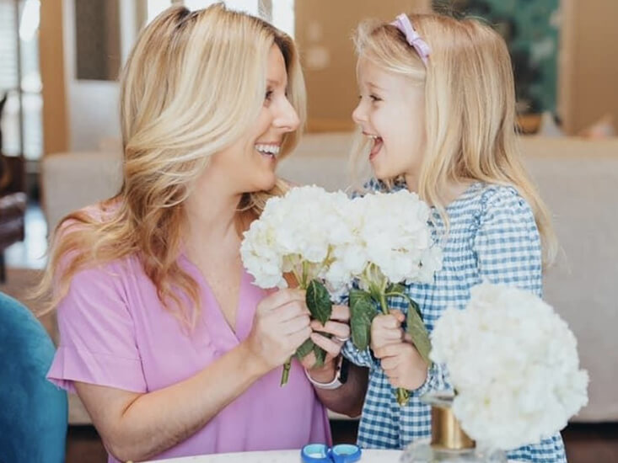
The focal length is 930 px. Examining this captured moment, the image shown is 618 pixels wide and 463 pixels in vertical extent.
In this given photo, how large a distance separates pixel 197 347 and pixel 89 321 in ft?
0.58

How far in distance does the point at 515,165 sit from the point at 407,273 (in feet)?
2.03

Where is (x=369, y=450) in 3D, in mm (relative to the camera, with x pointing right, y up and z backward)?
(79, -287, -1216)

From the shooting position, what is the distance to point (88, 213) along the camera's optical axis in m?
1.57

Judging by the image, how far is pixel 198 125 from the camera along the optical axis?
4.70 feet

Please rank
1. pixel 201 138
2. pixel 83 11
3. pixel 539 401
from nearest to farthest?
pixel 539 401 → pixel 201 138 → pixel 83 11

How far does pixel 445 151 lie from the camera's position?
160cm

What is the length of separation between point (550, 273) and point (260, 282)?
6.90 feet

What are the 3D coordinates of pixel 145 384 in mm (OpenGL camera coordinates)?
(-257, -240, -1459)

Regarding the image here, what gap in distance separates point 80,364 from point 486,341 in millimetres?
790

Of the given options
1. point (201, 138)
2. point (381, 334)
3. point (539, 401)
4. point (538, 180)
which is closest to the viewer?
point (539, 401)

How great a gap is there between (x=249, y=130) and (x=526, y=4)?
289 inches

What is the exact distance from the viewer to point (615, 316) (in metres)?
3.19

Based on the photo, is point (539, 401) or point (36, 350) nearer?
point (539, 401)

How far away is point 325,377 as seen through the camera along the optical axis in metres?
1.51

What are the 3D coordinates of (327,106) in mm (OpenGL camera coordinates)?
(170, 1153, -8565)

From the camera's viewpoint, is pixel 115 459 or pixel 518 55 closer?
pixel 115 459

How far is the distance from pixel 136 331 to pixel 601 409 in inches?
89.8

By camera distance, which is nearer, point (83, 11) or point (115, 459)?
point (115, 459)

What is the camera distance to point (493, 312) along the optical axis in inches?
32.7

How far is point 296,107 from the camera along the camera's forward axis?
1.64 m

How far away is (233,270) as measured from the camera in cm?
160

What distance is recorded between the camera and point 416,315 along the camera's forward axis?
43.9 inches
